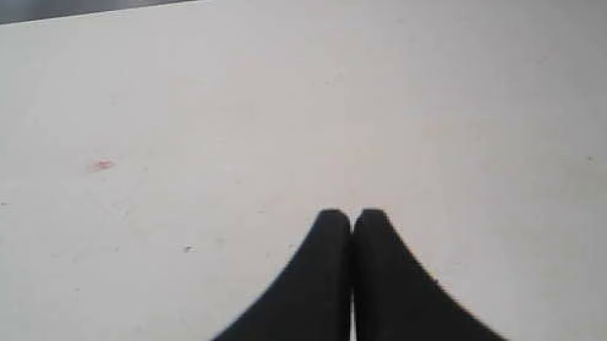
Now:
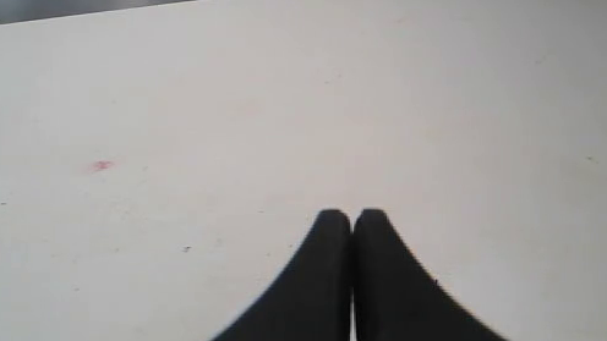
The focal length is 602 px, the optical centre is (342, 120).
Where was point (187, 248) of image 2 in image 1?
[187, 249]
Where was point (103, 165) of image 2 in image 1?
[103, 165]
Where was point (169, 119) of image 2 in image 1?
[170, 118]
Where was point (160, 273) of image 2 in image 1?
[160, 273]
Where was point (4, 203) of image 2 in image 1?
[5, 202]
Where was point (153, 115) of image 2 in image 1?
[154, 114]
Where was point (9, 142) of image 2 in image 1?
[10, 141]
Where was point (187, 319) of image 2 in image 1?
[186, 320]
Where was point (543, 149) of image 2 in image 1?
[544, 151]
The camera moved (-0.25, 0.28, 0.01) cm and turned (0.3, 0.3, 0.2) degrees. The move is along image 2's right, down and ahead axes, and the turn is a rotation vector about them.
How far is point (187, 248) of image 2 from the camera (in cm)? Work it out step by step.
Same point in image 1: (187, 249)
Lens distortion: small
Without the rotation = (187, 249) rotated by (-0.3, -0.3, -0.2) degrees = (184, 253)
Shift in y = 253 − 248 = 5 px, too small to triangulate
Estimated depth ≈ 37.0 cm
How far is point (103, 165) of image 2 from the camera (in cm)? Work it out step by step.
Same point in image 1: (103, 165)
Lens distortion: small
Without the rotation = (103, 165) rotated by (-0.3, -0.3, -0.2) degrees = (99, 169)
Shift in x = 99 − 103 = -4 px, too small to triangulate
Estimated depth ≈ 45.0 cm
